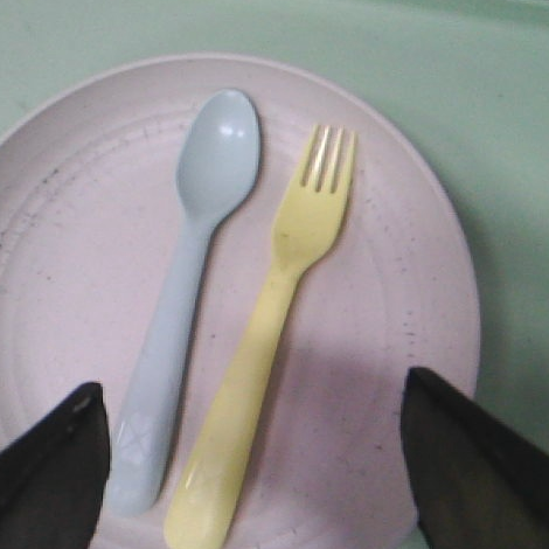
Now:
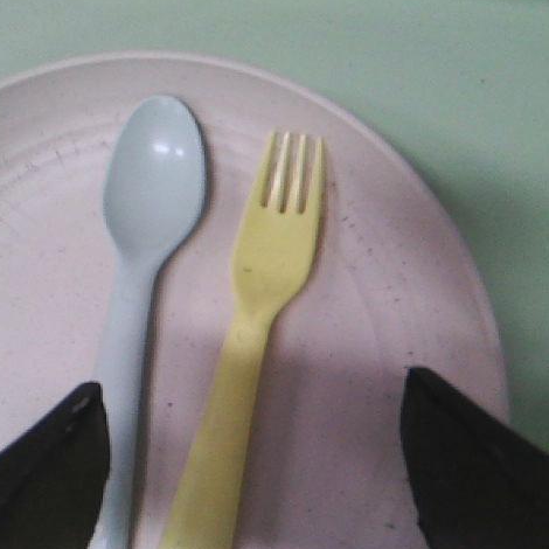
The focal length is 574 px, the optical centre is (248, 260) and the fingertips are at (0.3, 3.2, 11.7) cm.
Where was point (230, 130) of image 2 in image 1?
[283, 121]
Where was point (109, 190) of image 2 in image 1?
[182, 163]
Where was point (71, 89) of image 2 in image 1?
[160, 80]
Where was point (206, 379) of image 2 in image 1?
[241, 319]
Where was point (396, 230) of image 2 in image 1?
[409, 212]
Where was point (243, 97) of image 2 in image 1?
[296, 95]
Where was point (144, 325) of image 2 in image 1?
[198, 272]
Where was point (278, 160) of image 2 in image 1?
[319, 149]
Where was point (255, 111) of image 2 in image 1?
[304, 107]
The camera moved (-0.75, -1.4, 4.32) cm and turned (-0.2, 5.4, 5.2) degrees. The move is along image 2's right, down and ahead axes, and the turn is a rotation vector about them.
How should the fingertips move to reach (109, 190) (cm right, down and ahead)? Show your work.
In image 1: (182, 163)
Lens distortion: small
With the camera's turn undone = (182, 163) rotated by (0.2, -5.4, -5.2) degrees = (118, 168)
Disparity in y = 168 - 190 = -22 px
Pixels from centre = 168 - 260 = -92 px
Depth = (focal length × move down - pixels from centre × move ahead) / disparity = (574 × (-1.4) - (-92) × 4.32) / (-22) = (-803.6 - (-397.44)) / (-22) = -406.16 / (-22) = 18.5 cm
Right of the camera = (x - centre x) × depth / focal length = (109 - 248) × 18.5 / 574 = -4.5 cm
Down from the camera = (y - centre y) × depth / focal length = (190 - 260) × 18.5 / 574 = -2.3 cm
Offset = (right, down, depth) - fingertips = (-4.5, -2.3, 18.5) - (0.3, 3.2, 11.7) = (-4.8, -5.5, 6.8) cm
Would the fingertips close on that exact spot? no
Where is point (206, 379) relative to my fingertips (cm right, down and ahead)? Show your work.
In image 1: (241, 319)
Lens distortion: small
With the camera's turn undone = (241, 319) rotated by (0.2, -5.4, -5.2) degrees = (192, 320)
Disparity in y = 320 - 379 = -59 px
Pixels from centre = 320 - 260 = 60 px
Depth = (focal length × move down - pixels from centre × move ahead) / disparity = (574 × (-1.4) - 60 × 4.32) / (-59) = (-803.6 - 259.2) / (-59) = -1062.8 / (-59) = 18.0 cm
Right of the camera = (x - centre x) × depth / focal length = (206 - 248) × 18.0 / 574 = -1.3 cm
Down from the camera = (y - centre y) × depth / focal length = (379 - 260) × 18.0 / 574 = 3.7 cm
Offset = (right, down, depth) - fingertips = (-1.3, 3.7, 18.0) - (0.3, 3.2, 11.7) = (-1.6, 0.5, 6.3) cm
Would the fingertips close on that exact spot? no
